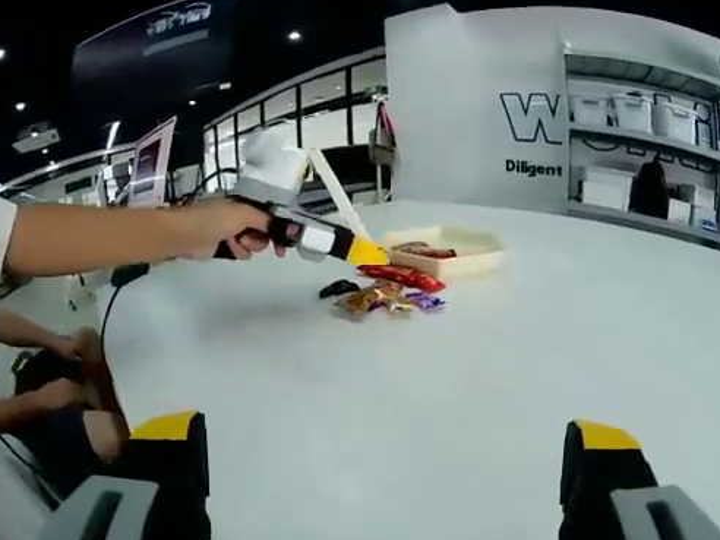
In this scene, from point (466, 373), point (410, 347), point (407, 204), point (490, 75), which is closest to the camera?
point (466, 373)

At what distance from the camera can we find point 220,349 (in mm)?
280

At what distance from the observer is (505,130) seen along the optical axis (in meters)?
2.280

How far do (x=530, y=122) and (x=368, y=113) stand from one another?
1980 millimetres

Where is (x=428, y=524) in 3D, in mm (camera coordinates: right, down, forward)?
(31, 123, 109)

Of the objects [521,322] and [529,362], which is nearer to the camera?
[529,362]

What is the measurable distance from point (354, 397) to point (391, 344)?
2.97 inches

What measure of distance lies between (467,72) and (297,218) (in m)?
2.819

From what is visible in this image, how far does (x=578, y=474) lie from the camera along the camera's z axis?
0.056 metres

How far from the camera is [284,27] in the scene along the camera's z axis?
266.1cm

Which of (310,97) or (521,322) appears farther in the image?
(310,97)

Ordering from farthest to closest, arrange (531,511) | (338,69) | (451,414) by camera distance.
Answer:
(338,69) > (451,414) > (531,511)

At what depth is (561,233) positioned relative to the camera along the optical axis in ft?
2.124

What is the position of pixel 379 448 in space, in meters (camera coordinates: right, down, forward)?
(0.010, 0.106, 0.162)

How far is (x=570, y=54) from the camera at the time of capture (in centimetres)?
132.9

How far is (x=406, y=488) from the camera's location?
133 millimetres

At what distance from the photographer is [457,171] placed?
102.23 inches

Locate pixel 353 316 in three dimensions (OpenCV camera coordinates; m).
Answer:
(-0.007, 0.050, 0.329)

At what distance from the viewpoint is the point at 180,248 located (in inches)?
11.10

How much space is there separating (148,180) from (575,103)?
2349 mm

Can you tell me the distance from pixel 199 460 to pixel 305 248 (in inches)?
9.41

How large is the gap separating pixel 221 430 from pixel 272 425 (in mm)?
38
